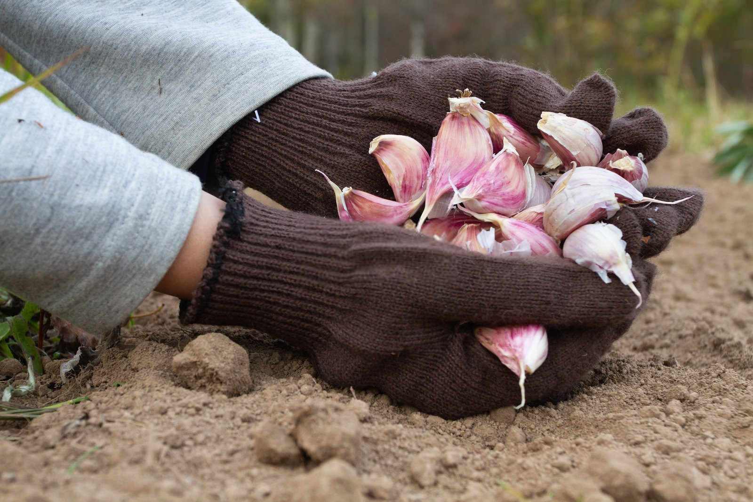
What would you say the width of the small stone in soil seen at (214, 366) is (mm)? 32 millimetres
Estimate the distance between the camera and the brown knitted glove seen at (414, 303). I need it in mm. 406 millimetres
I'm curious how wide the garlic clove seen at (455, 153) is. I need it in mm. 25 millimetres
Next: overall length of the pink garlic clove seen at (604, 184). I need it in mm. 56 millimetres
